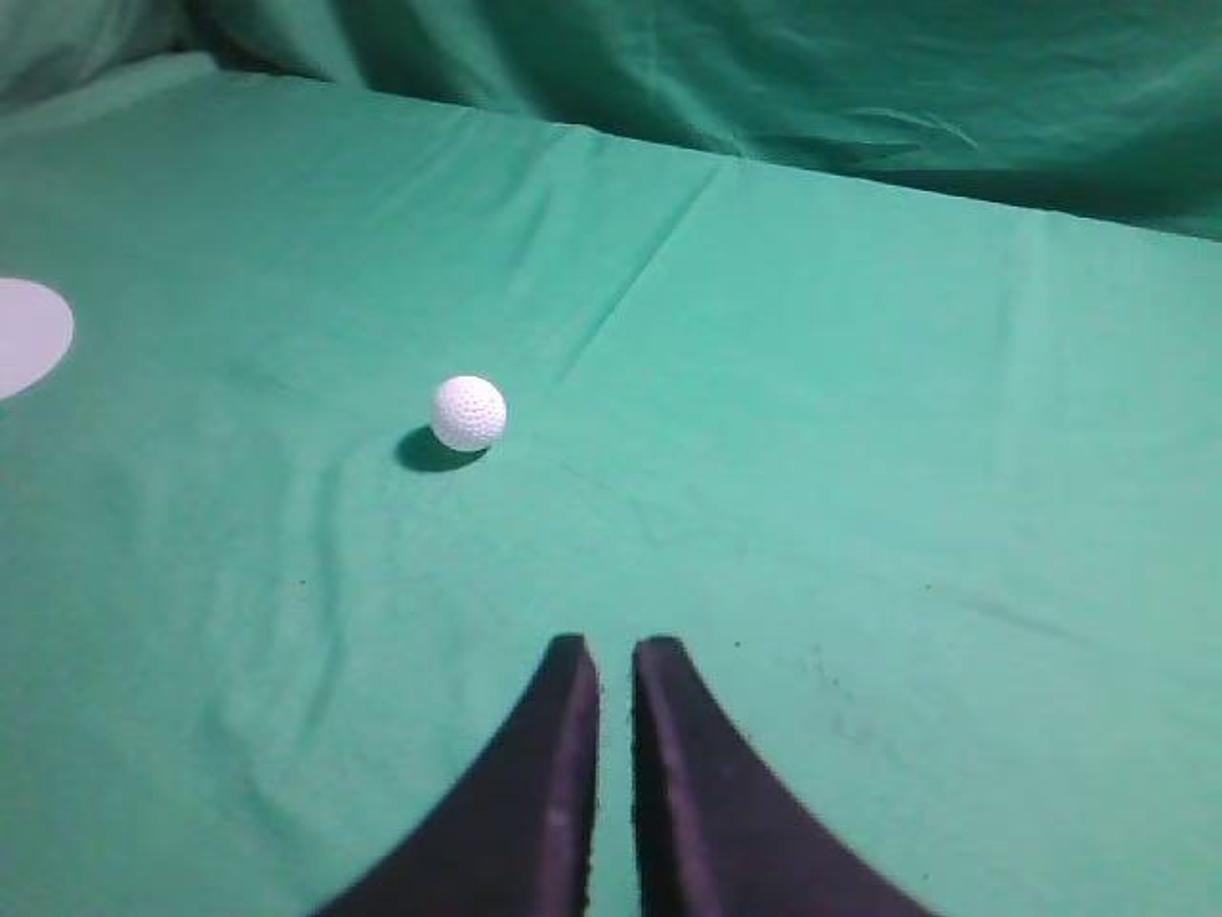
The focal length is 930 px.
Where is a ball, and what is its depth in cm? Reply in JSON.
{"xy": [468, 405], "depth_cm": 48.8}
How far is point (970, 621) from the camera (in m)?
0.42
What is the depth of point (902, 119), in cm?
71.3
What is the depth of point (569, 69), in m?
0.81
